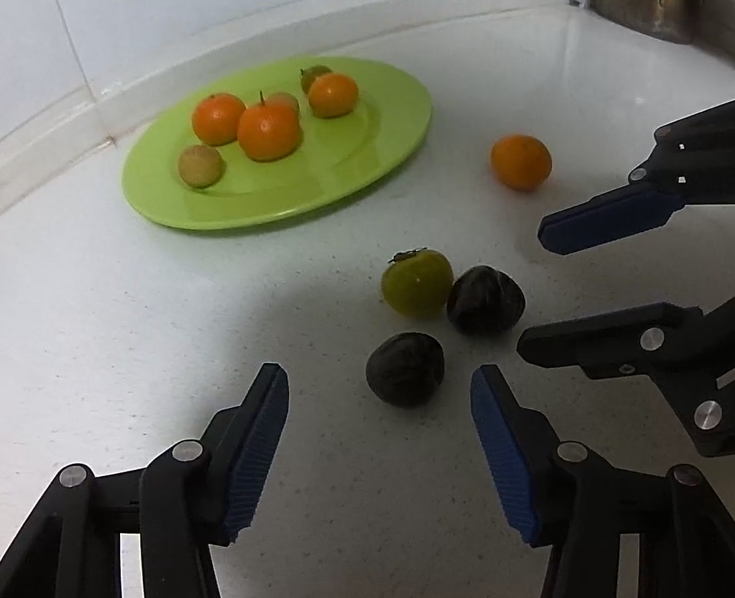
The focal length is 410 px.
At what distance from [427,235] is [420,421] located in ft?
0.31

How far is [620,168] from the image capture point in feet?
0.74

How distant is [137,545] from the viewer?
0.395 ft

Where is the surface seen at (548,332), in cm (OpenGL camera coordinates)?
(5.5, -1.1, -11.6)

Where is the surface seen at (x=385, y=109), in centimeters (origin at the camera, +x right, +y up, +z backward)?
(1.2, 13.1, -26.4)

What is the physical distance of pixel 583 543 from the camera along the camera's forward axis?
52mm

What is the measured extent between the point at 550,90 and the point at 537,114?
5.3 centimetres

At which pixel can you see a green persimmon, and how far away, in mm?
(415,281), 158 mm

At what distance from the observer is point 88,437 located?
0.15 meters

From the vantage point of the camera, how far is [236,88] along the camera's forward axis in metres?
0.31

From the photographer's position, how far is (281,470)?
13.9 cm

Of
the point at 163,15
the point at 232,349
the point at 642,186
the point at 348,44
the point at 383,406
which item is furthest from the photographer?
the point at 348,44

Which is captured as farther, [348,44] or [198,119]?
[348,44]

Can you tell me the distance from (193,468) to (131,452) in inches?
4.00

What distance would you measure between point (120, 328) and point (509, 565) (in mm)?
201

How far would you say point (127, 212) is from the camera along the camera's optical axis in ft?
0.80

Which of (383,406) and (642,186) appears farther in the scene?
(383,406)

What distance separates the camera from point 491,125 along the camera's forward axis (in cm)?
26.1
